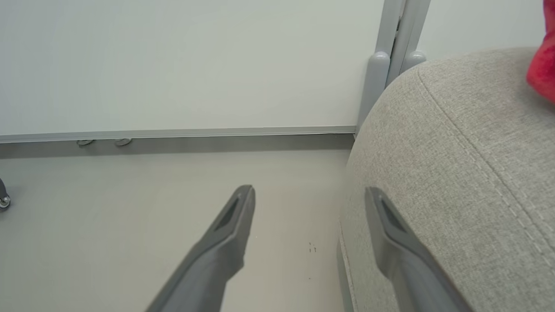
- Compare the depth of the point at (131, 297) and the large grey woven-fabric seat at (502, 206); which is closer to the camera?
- The large grey woven-fabric seat at (502, 206) is the nearer one.
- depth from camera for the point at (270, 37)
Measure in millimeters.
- Estimated at 484 millimeters.
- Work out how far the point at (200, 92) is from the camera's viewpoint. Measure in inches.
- Looks like 22 inches.
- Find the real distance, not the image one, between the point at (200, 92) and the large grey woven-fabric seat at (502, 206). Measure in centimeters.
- My estimate is 52 centimeters.
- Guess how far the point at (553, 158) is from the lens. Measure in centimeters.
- Roughly 13 centimeters.
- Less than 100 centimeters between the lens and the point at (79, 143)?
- Yes
